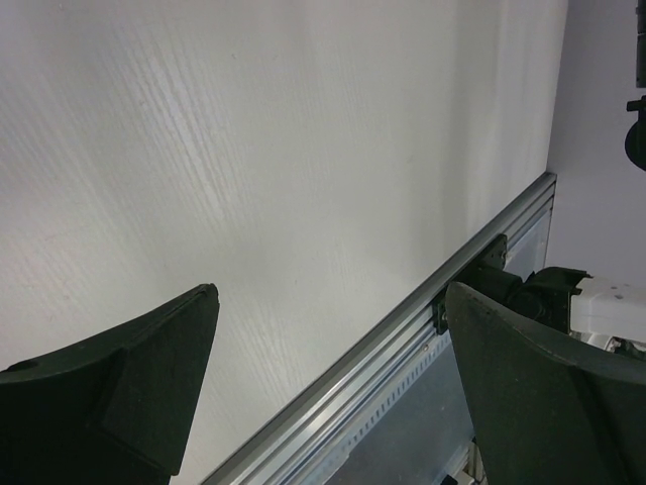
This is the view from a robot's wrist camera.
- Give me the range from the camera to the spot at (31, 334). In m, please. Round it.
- About 0.22 meters
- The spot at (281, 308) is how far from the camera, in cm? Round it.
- About 35 centimeters
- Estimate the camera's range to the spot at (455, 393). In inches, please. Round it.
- About 28 inches
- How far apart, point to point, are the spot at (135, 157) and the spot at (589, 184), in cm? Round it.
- About 77 centimeters
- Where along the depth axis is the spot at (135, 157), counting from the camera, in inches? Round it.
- About 9 inches
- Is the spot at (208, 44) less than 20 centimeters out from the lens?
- No
